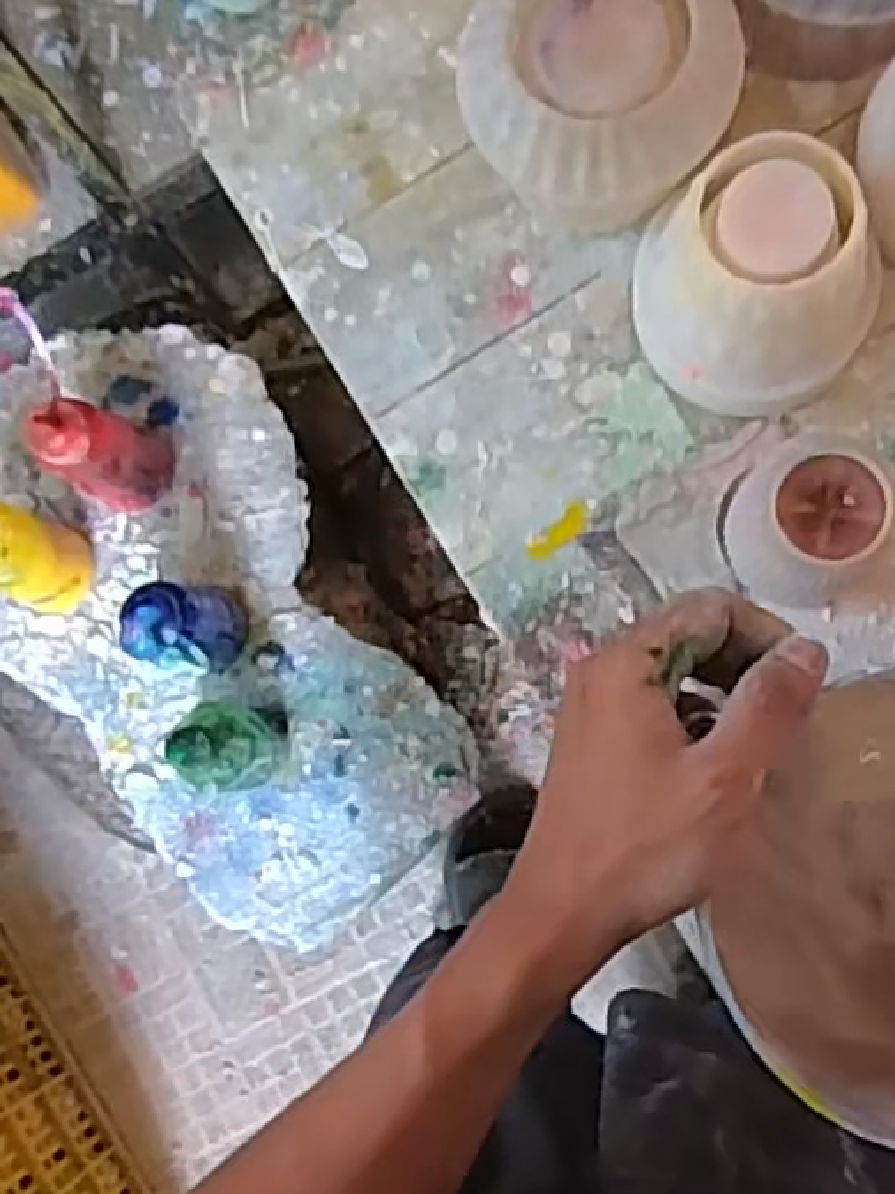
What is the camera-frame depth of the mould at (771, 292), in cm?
57.1
